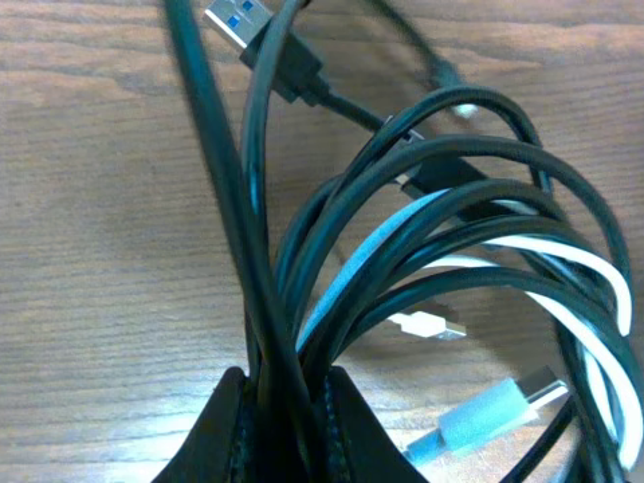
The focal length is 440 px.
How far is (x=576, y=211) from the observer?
0.223 meters

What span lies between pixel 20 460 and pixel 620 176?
1.022ft

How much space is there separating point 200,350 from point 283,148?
102 millimetres

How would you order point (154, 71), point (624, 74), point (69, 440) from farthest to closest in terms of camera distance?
point (624, 74)
point (154, 71)
point (69, 440)

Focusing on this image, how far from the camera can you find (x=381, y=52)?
0.720 ft

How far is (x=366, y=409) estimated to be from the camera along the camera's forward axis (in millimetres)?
71

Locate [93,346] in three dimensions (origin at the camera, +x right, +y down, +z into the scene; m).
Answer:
(-0.103, 0.047, 0.187)

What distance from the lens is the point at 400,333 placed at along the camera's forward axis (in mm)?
205

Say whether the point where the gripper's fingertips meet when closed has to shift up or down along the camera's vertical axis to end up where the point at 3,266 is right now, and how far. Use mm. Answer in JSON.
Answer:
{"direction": "up", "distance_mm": 23}

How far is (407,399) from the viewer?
0.664ft

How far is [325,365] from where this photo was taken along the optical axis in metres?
0.085

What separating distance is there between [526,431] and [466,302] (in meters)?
0.065

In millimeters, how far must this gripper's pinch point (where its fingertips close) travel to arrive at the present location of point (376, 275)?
34

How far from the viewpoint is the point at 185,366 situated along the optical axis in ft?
0.629

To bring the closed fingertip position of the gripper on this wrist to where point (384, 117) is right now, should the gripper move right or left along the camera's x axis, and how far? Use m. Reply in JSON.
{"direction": "right", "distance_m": 0.038}

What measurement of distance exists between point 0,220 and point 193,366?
0.112 metres

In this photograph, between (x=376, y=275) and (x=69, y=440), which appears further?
(x=69, y=440)

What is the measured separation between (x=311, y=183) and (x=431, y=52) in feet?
0.298

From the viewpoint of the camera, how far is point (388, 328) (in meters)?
0.205

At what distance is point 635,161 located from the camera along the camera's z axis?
229 millimetres

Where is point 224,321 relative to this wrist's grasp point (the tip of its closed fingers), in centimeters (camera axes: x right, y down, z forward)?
(-3.7, 0.3, 10.1)

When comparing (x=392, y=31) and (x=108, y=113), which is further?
(x=392, y=31)

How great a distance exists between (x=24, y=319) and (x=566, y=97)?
282mm

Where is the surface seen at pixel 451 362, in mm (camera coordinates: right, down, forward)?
(60, 56, 207)

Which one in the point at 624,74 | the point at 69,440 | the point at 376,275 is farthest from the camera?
the point at 624,74

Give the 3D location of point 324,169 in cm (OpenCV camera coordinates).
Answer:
(0.0, -3.4, 20.9)
